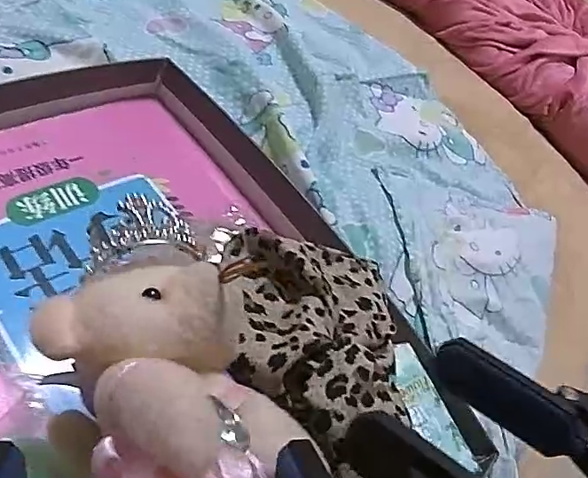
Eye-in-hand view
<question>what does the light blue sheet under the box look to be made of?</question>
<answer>Thin woven fabric, probably cotton</answer>
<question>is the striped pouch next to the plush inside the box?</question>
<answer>It's leopard print, not striped.</answer>
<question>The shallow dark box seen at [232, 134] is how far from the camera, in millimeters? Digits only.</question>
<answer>311</answer>
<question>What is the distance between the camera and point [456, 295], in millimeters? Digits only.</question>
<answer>358</answer>
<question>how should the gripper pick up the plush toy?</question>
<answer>Grip it gently around the soft body and keep clear of the crown.</answer>
